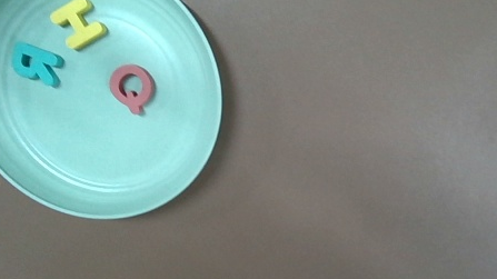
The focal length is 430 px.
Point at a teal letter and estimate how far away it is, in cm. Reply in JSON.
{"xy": [38, 61], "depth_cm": 33.5}
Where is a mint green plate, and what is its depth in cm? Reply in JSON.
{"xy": [99, 155], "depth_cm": 36.0}
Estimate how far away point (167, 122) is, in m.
0.355
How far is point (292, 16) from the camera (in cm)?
34.5
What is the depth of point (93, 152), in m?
0.359
